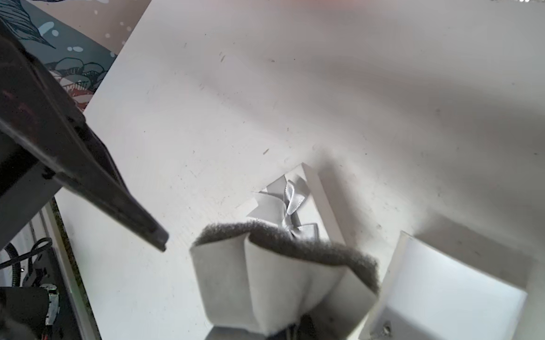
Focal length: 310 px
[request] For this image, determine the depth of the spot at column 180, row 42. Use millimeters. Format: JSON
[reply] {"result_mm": 486}
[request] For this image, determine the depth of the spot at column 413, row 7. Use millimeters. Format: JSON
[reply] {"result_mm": 274}
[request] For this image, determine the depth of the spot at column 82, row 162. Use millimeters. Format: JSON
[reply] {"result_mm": 102}
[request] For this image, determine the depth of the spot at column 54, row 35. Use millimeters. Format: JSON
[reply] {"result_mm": 579}
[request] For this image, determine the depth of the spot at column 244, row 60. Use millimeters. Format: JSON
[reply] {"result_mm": 387}
